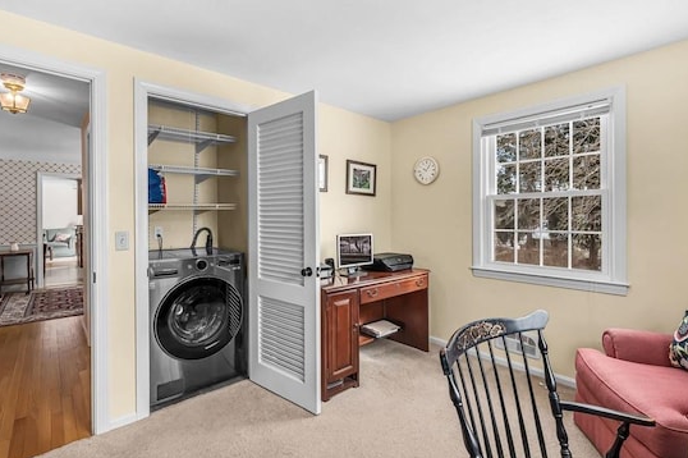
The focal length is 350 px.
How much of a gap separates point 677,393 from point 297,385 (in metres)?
2.04

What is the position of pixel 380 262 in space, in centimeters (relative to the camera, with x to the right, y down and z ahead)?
(34, 32, 336)

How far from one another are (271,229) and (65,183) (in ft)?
35.7

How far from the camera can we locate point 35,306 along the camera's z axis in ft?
16.7

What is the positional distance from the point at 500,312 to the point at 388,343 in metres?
1.17

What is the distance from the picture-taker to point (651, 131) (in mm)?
2339

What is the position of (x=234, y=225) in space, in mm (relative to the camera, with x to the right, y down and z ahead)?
(-949, -30, 3068)

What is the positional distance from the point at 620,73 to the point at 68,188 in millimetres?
13017

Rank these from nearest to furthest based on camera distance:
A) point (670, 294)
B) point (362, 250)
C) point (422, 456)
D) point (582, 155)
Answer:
point (422, 456), point (670, 294), point (582, 155), point (362, 250)

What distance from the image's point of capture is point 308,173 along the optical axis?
2.31 metres

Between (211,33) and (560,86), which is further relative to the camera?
(560,86)

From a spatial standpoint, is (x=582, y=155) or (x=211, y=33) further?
(x=582, y=155)

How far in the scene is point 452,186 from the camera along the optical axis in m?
3.42

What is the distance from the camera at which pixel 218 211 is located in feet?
10.6

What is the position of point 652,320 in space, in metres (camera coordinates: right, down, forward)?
(2.04, 0.60, 2.36)

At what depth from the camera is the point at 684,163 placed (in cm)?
223

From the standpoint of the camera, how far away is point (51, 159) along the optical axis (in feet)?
21.2

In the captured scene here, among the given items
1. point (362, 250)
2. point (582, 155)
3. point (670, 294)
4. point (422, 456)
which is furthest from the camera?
point (362, 250)

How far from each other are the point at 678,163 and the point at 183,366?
140 inches

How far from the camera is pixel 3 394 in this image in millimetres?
2628

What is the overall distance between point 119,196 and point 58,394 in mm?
1647

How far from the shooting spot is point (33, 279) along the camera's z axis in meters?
6.16
